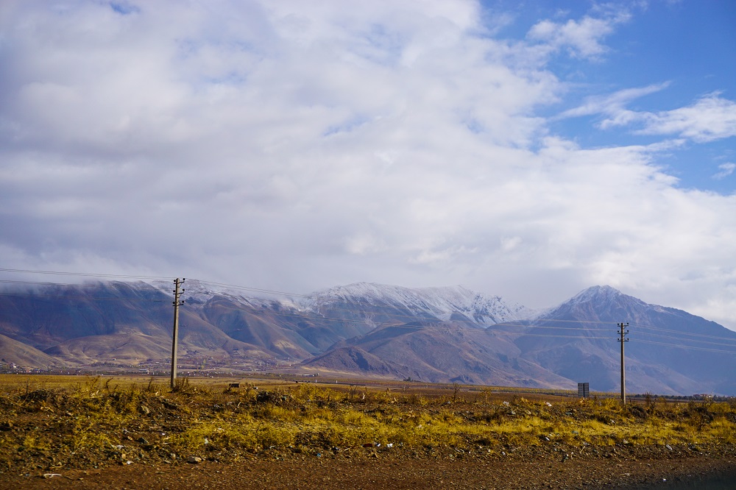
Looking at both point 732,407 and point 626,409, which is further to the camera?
point 732,407

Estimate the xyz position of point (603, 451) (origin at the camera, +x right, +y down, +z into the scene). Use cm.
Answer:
(1158, 1017, 3150)

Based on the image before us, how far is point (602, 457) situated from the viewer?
100 ft

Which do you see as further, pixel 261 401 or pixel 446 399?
pixel 446 399

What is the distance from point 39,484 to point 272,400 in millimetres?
14973

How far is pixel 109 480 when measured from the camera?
19453 millimetres

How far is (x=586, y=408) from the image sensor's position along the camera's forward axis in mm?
45844

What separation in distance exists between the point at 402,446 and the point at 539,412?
1618cm

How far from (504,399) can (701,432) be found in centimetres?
2799

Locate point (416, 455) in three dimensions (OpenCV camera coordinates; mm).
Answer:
(2015, 8783, 26734)

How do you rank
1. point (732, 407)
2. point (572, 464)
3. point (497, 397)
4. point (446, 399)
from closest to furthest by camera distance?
1. point (572, 464)
2. point (446, 399)
3. point (732, 407)
4. point (497, 397)

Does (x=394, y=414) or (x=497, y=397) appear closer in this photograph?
(x=394, y=414)

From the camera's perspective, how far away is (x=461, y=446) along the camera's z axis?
2872 cm

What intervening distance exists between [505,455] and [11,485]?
761 inches

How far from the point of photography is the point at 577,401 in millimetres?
52406

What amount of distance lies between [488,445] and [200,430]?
13.0 m

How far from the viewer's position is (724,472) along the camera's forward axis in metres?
30.2

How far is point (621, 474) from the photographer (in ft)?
90.2

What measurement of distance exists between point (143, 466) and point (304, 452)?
21.3ft

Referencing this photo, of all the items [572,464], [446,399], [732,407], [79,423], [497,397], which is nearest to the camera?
[79,423]

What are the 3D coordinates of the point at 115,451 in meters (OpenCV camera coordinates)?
(-8.54, 6.99, 21.67)

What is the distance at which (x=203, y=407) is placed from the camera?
97.7 ft

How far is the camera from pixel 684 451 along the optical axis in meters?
34.3
